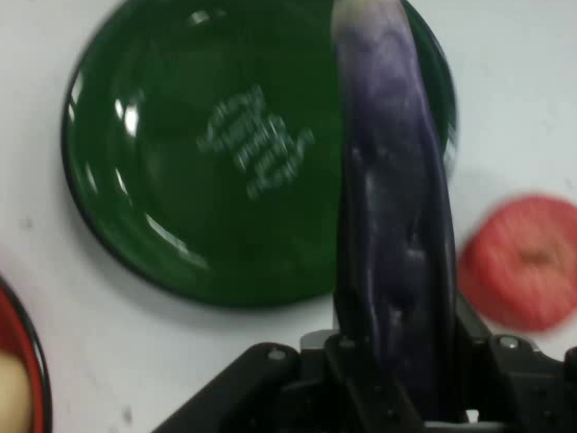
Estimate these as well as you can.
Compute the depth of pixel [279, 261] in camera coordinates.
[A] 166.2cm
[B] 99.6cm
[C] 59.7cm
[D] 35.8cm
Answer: [D]
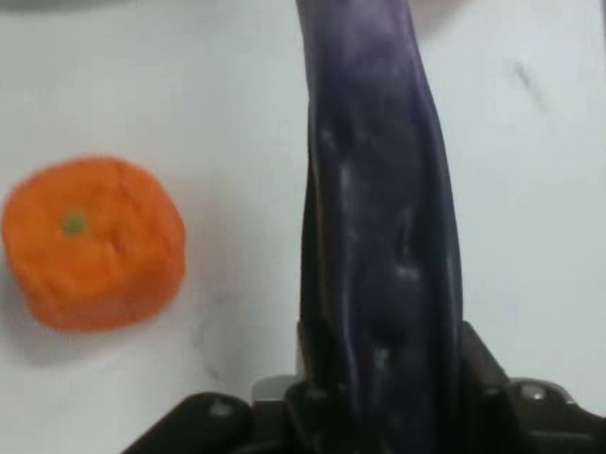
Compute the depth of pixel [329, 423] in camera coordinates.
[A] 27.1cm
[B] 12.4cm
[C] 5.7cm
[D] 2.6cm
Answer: [B]
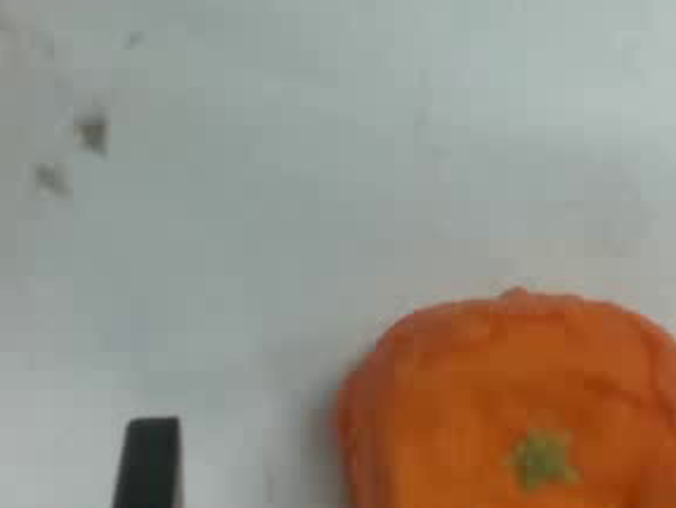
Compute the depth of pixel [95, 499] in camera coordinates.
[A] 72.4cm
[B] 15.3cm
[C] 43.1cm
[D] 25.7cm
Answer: [D]
